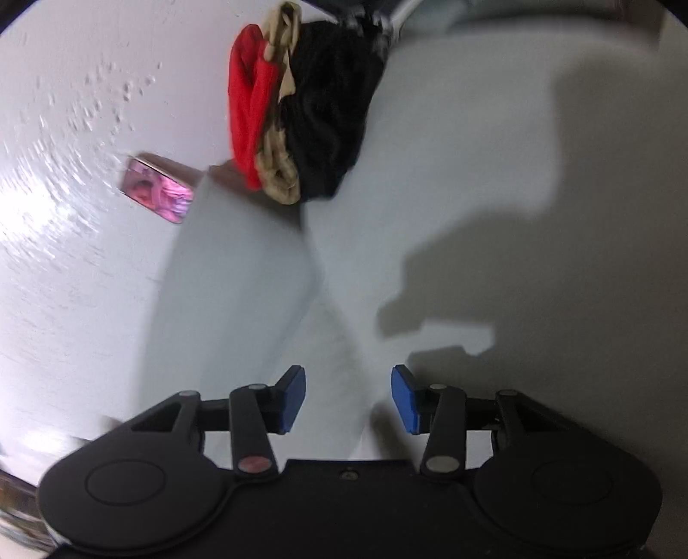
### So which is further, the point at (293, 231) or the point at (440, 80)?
the point at (293, 231)

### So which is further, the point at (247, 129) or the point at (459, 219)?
the point at (247, 129)

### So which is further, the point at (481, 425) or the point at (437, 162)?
the point at (437, 162)

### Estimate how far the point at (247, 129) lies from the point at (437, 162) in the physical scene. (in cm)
25.5 cm

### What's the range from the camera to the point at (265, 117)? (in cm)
30.0 cm

